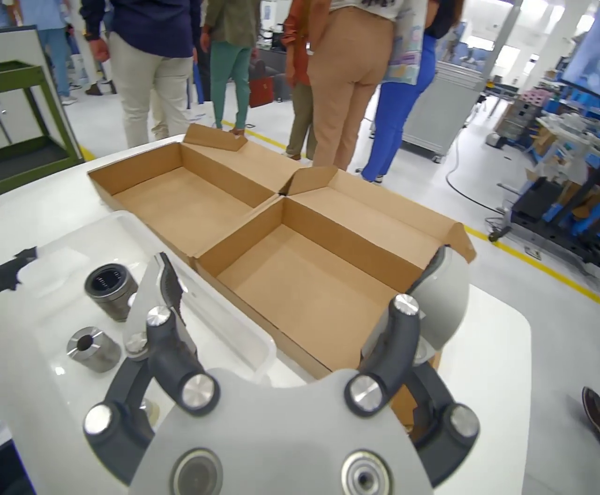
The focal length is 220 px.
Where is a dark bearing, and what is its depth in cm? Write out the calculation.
Pixel: (111, 291)
Edge pixels: (98, 306), (131, 274)
Apparent span = sqrt((131 - 98)^2 + (306 - 274)^2) = 46 px
Actual span ≈ 5.2 cm
Depth = focal length * actual span / apparent span = 220 * 5.2 / 46 = 24.9 cm
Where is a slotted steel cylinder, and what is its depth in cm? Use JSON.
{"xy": [92, 348], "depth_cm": 23.4}
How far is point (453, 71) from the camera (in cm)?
206.2
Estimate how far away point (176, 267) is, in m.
0.272
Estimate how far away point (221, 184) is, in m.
0.529
